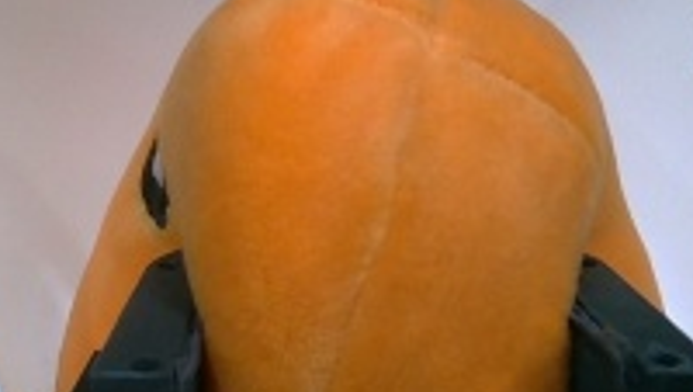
Input: Compute the depth of the surface at (150,279) in camera coordinates. (Unit: cm)
Output: 8.8
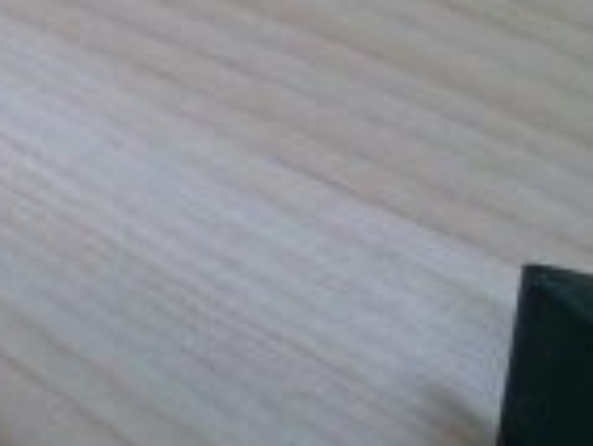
Input: Compute the depth of the surface at (565,149) in camera coordinates. (Unit: cm)
Output: 13.7
